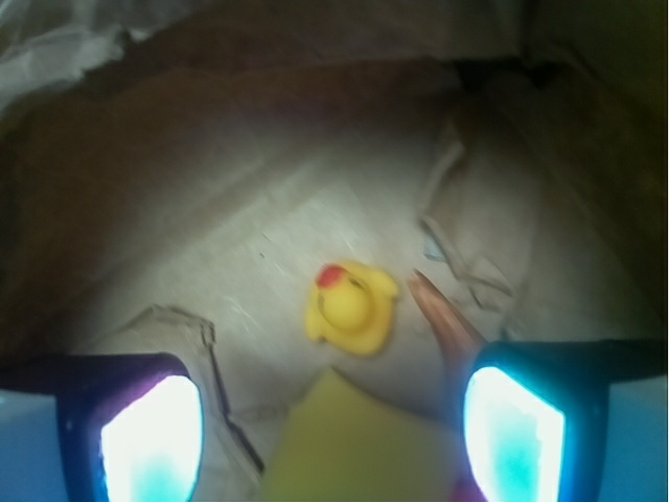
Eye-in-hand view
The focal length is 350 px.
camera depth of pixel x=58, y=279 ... 13.1 centimeters.
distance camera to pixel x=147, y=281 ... 14.2 centimeters.
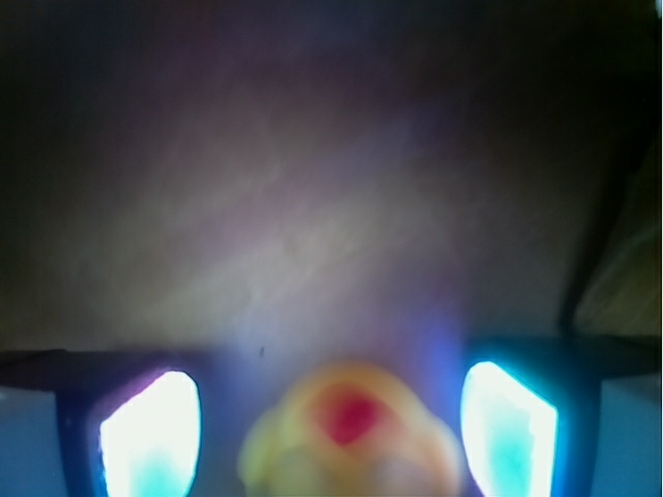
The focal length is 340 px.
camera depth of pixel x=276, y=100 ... 7.1 centimeters.
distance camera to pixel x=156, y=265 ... 7.6 centimeters.
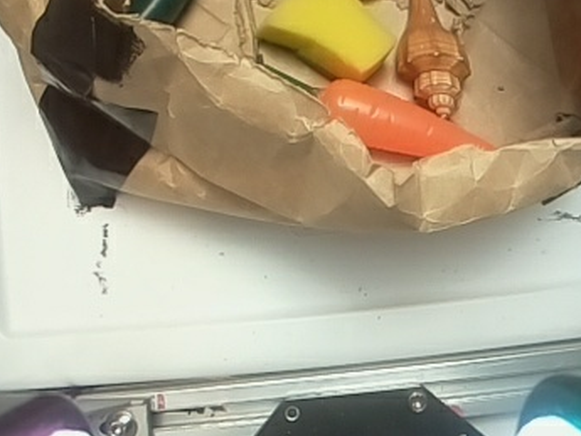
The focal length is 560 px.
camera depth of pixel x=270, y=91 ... 16.6 centimeters.
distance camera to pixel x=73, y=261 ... 28.8 centimeters.
